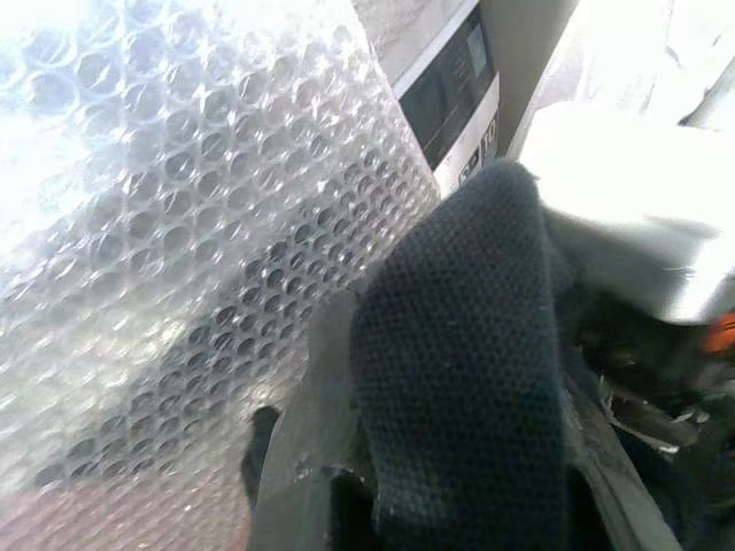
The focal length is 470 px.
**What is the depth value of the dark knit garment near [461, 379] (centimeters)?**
The camera is 5.5 cm from the dark knit garment near [461, 379].

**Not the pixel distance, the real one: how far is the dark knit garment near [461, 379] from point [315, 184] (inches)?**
About 4.1 in apart.

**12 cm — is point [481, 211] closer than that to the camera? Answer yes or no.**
Yes

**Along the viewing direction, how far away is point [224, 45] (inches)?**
Depth: 4.1 in.

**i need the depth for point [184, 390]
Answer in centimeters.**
Roughly 15.0 cm.

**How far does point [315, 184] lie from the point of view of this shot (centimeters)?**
I'd say 14.8 cm.

